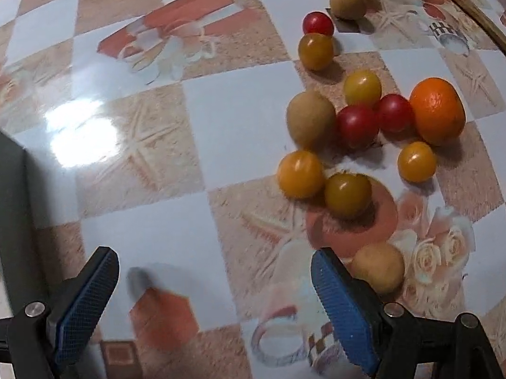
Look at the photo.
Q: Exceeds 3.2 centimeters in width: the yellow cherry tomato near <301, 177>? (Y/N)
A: N
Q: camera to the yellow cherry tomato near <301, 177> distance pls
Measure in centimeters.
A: 12.0 centimeters
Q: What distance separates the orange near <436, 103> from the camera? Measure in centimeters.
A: 11.6 centimeters
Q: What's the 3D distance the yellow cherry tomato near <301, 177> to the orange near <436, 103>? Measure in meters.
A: 0.088 meters
